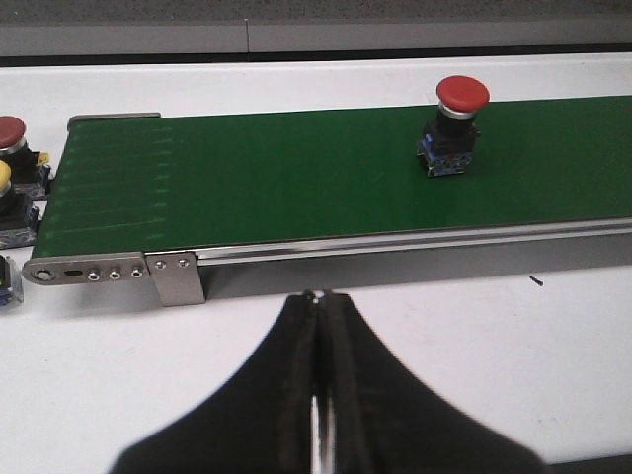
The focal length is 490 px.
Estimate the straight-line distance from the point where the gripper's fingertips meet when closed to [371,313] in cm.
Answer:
29.5

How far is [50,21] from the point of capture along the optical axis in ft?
1.841

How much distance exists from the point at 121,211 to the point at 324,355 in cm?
30.7

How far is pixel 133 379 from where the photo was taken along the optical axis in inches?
14.08

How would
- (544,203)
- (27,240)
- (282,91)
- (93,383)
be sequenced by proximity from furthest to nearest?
(282,91)
(27,240)
(544,203)
(93,383)

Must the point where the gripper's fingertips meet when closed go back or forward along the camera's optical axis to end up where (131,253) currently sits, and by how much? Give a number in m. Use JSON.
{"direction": "forward", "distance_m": 0.225}

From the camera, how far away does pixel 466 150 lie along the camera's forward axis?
389mm

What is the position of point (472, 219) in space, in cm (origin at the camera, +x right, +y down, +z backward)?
(12.0, 0.2, -37.7)

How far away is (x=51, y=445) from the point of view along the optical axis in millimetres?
326

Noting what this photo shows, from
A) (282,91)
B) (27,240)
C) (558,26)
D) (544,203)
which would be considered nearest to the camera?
(544,203)

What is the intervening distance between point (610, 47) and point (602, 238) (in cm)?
37.0

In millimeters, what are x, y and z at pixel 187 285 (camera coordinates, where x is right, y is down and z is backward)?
(-100, 53, -376)

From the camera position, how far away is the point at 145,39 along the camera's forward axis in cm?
59.5

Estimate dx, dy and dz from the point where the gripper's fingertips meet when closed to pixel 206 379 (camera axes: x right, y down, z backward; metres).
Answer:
(-0.081, 0.087, -0.245)

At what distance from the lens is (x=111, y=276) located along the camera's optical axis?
0.345 m

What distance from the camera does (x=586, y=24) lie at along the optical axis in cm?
65.3

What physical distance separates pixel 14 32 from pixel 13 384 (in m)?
0.418

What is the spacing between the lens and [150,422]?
34.0 centimetres

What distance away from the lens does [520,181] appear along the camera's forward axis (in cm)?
40.7

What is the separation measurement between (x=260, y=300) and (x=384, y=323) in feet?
0.343

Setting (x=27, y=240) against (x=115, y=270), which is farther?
(x=27, y=240)

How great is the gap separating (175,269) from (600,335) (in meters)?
0.344

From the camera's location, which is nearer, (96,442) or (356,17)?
(96,442)

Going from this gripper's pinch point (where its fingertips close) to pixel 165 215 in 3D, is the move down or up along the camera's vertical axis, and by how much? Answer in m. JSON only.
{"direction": "up", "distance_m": 0.034}

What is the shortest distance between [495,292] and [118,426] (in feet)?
1.027

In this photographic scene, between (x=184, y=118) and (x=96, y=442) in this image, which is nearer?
(x=96, y=442)

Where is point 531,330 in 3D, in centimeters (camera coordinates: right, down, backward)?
(17.6, 9.3, -40.1)
